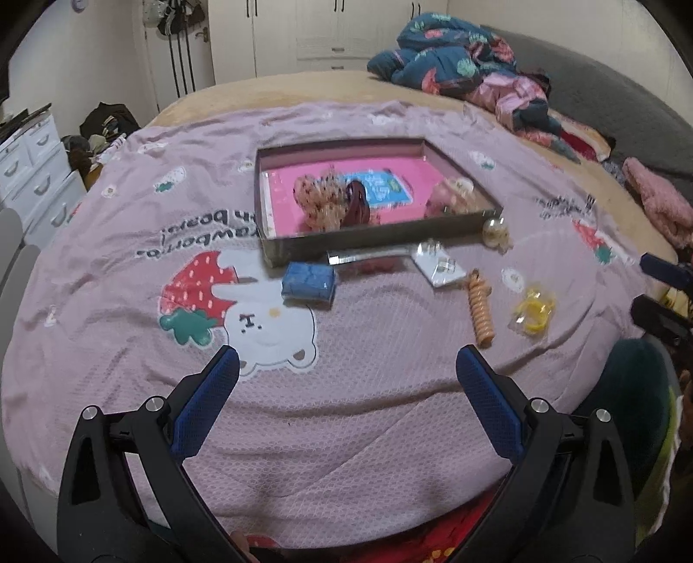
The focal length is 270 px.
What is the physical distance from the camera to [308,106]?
58.5 cm

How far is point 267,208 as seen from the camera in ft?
1.074

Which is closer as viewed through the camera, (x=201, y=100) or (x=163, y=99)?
(x=201, y=100)

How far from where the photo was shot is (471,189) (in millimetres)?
322

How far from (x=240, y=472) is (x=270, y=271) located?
0.621 ft

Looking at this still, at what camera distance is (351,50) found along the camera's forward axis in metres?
1.912

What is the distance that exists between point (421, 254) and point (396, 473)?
211 mm

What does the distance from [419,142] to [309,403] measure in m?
0.461

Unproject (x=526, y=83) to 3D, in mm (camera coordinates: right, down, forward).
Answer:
(684, -732, 632)

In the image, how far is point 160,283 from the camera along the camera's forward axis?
23.7 cm

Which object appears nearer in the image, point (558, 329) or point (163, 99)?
point (558, 329)

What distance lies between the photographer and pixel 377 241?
0.897 feet

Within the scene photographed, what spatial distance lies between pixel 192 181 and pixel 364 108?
0.477 m

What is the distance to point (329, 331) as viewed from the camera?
218 mm

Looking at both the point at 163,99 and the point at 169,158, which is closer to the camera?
the point at 169,158

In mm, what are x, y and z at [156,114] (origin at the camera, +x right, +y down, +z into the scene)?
(-2274, -1930, 2138)

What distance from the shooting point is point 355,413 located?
0.174 meters

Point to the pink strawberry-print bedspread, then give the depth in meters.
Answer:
(368,433), 0.165 meters
